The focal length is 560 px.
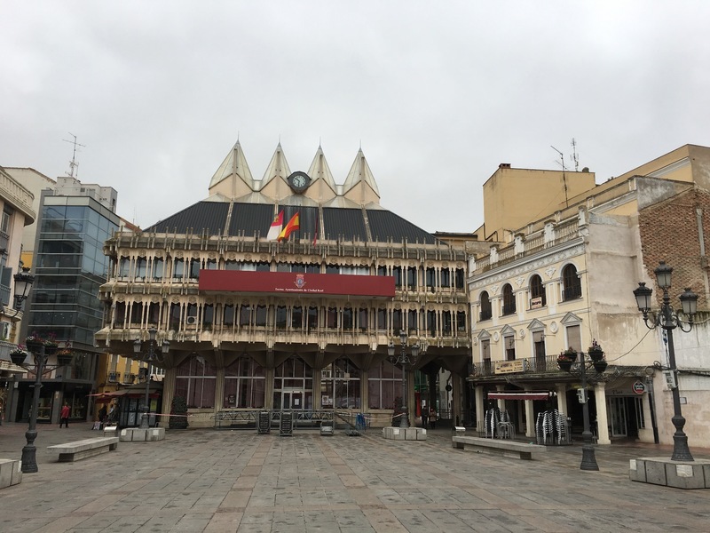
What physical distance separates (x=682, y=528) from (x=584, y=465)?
8.65 meters

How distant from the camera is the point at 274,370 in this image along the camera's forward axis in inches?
1877

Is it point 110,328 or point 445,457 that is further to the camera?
point 110,328

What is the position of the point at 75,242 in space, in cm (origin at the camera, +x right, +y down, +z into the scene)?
(-3019, -264, 6066)

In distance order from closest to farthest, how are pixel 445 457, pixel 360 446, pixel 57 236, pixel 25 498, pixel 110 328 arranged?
pixel 25 498 < pixel 445 457 < pixel 360 446 < pixel 110 328 < pixel 57 236

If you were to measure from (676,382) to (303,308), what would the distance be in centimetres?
3222

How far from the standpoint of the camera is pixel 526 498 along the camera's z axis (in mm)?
12734

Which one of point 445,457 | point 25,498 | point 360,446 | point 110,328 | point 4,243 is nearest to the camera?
point 25,498

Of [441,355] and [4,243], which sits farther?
[441,355]

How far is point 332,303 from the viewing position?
4566 centimetres

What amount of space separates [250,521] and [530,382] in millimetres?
27192

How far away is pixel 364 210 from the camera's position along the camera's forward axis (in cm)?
5381

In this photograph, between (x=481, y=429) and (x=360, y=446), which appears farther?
(x=481, y=429)

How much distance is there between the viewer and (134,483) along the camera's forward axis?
14820 mm

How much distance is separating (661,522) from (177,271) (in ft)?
131

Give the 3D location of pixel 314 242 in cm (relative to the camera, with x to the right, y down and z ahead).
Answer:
(-331, -193, 4591)

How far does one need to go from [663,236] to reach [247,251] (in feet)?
97.2

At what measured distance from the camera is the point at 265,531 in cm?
949

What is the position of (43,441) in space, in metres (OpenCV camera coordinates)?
(-16.23, 9.15, 29.27)

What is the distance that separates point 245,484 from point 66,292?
174 ft

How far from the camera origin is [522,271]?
3762 cm

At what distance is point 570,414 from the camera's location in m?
36.4

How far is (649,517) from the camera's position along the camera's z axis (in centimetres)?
1078
